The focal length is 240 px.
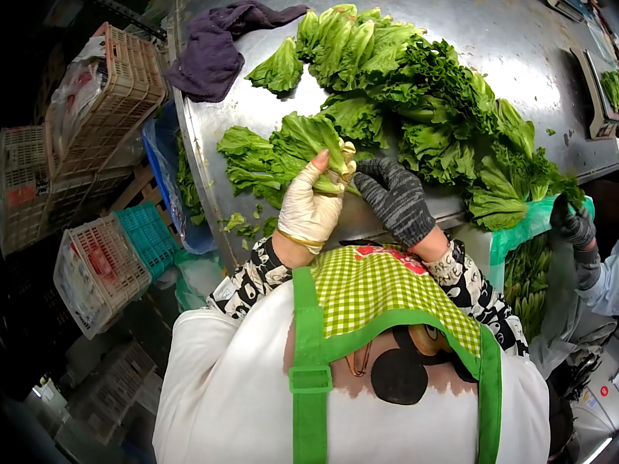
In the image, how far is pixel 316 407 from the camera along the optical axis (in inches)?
5.12

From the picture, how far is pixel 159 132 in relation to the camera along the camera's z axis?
0.788 metres

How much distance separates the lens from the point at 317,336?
180 mm

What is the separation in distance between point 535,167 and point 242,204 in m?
0.547

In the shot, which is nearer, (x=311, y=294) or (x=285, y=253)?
(x=311, y=294)

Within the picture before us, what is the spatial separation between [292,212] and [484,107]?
286mm

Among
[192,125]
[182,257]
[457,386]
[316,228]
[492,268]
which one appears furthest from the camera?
[182,257]

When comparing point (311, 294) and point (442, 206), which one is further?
point (442, 206)

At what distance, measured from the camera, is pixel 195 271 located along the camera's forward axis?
96.7 cm

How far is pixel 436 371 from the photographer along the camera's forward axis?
15.6 cm

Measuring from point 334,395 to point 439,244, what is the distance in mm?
219

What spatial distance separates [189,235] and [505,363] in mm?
1017

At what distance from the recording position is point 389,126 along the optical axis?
38.0 cm

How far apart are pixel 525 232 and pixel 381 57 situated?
1.267ft

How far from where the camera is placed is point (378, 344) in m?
0.182

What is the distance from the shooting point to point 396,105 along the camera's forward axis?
285mm

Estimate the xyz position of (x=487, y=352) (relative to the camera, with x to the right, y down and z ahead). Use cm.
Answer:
(16.6, 11.5, 15.5)

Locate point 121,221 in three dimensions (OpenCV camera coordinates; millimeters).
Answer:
(-946, -54, 915)

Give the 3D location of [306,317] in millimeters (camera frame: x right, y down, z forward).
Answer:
(-3, 73, 195)

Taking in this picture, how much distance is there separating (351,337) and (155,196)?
137.9 centimetres

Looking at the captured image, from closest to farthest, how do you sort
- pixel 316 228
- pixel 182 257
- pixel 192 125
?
pixel 316 228, pixel 192 125, pixel 182 257

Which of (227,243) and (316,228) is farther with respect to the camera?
(227,243)

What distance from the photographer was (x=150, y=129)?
29.46 inches
